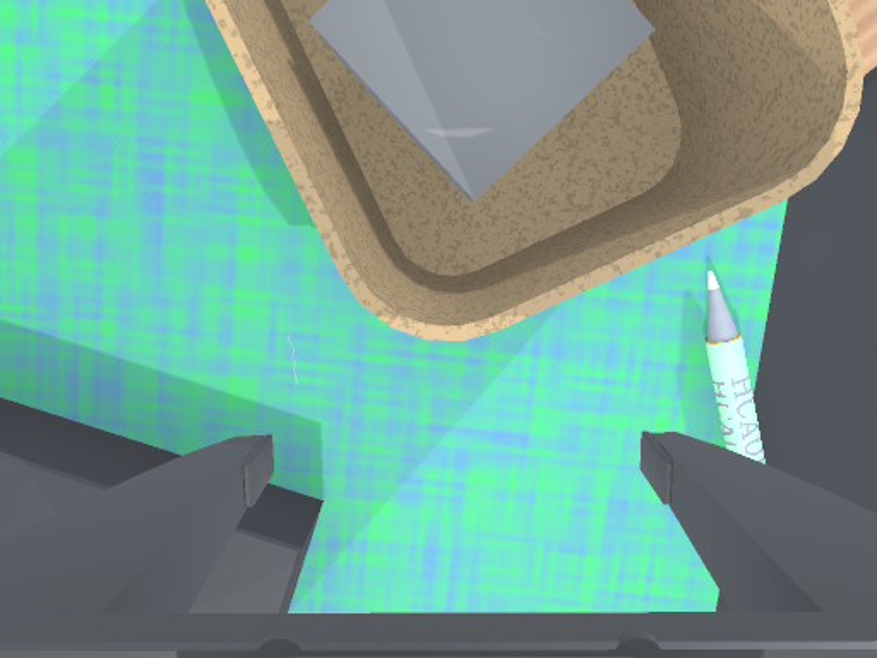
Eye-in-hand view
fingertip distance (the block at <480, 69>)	3 inches
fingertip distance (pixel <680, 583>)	4 inches
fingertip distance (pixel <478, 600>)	4 inches
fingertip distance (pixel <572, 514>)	3 inches
